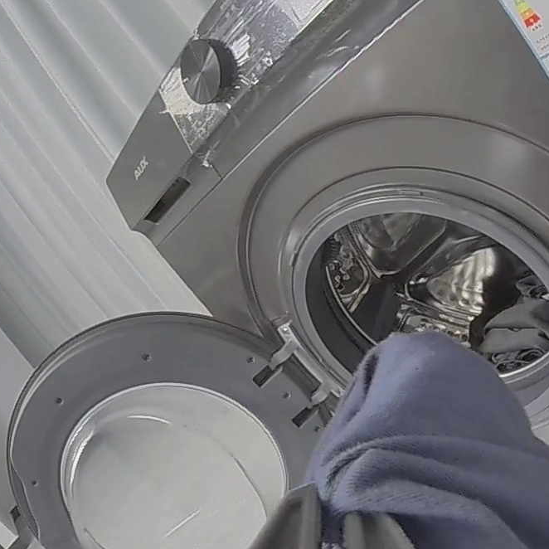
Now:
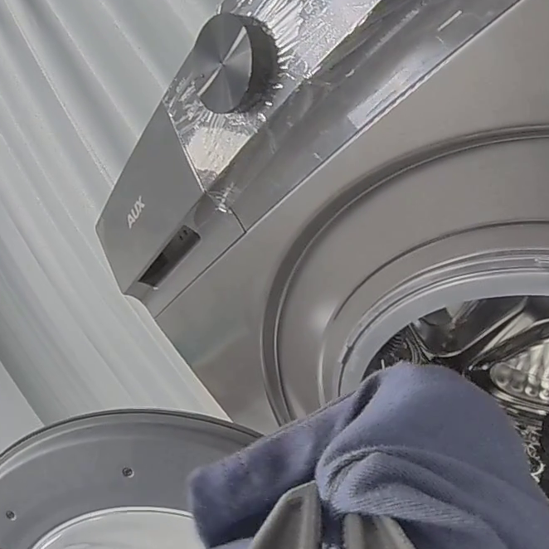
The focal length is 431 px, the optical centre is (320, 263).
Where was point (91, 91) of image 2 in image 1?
[72, 53]
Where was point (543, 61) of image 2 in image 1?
[391, 74]
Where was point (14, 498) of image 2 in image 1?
[60, 388]
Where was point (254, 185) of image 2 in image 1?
[226, 148]
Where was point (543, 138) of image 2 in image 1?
[396, 118]
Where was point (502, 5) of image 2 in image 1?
[366, 41]
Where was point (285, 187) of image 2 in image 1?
[247, 149]
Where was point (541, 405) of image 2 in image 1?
[470, 313]
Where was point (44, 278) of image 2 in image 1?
[33, 230]
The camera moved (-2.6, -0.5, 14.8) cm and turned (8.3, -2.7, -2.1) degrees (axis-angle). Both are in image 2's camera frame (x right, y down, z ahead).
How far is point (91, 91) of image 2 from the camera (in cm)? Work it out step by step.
Match in image 1: (72, 53)
Lens distortion: too large to triangulate
Estimated depth ≈ 110.7 cm
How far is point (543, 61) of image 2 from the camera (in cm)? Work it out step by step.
Match in image 1: (391, 74)
Lens distortion: too large to triangulate
Estimated depth ≈ 16.4 cm
